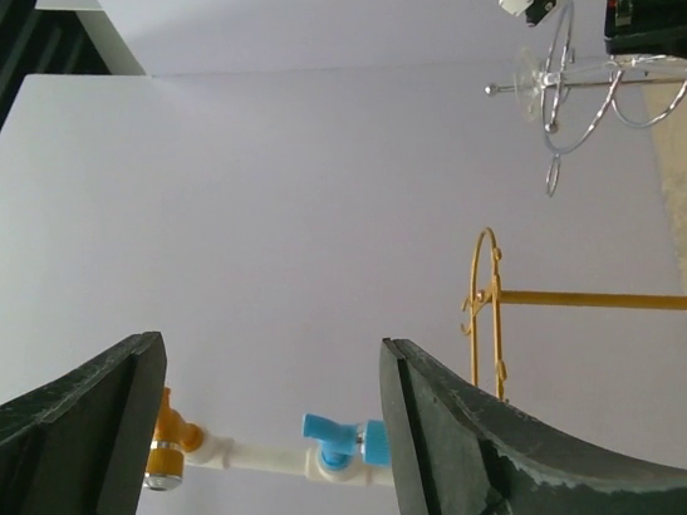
**Question:** Does the spot at pixel [49, 330] fall at a range of less than 17 inches from the camera?
**Answer:** No

**Question:** How far off is the spot at pixel [118, 123] from whoever took this picture? [inches] Round it. Leave out the unit.
**Answer:** 41

**Question:** Which has the lower depth value, the spot at pixel [362, 467] or the spot at pixel [167, 241]?
**Answer:** spot at pixel [362, 467]

**Question:** Say the depth of the spot at pixel [420, 467]. [inches] Round it. Leave out the unit.
**Answer:** 5

**Question:** Give me the depth of the spot at pixel [343, 320]. [inches] Round it. Leave out the unit.
**Answer:** 32

**Question:** Find the distance between the spot at pixel [37, 260] and the camera. [inches] Round it. Leave out the unit.
**Answer:** 36

